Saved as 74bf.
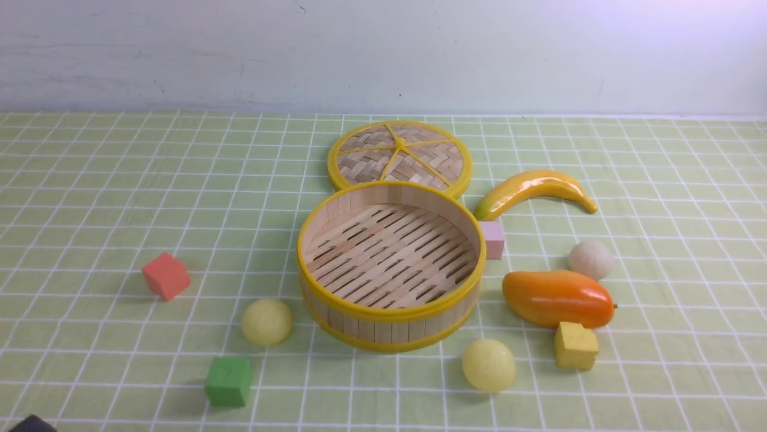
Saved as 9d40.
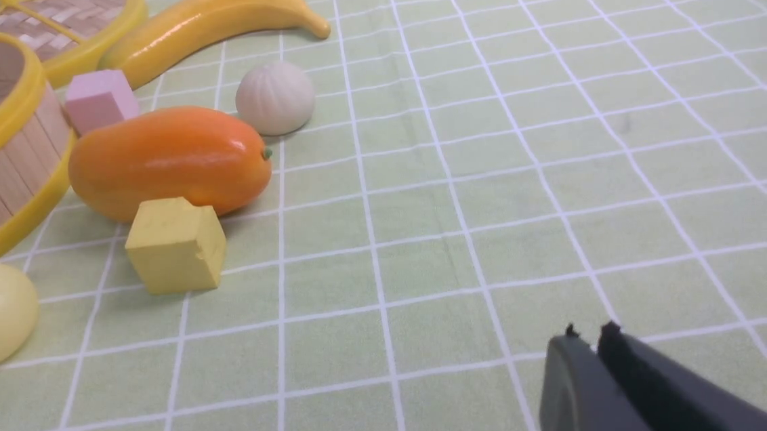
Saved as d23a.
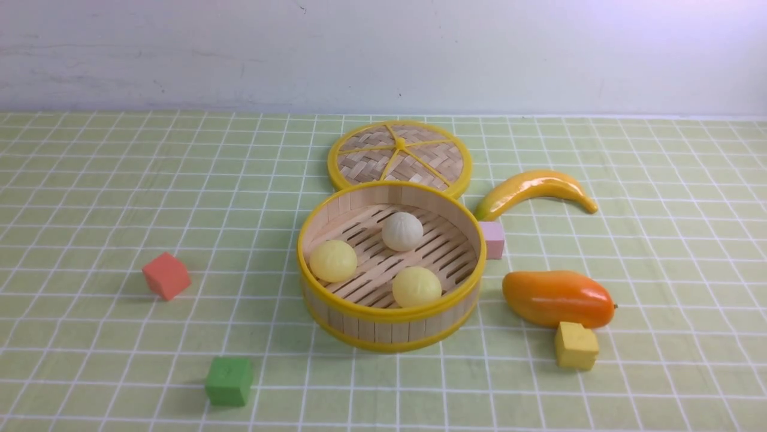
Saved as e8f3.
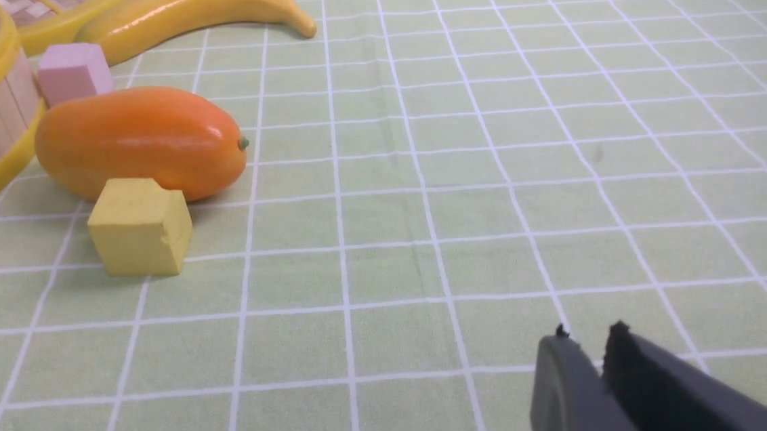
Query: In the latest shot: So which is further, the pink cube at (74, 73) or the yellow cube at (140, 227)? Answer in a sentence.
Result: The pink cube is deeper.
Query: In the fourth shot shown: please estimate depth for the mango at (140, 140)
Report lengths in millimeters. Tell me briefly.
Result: Close to 317mm.
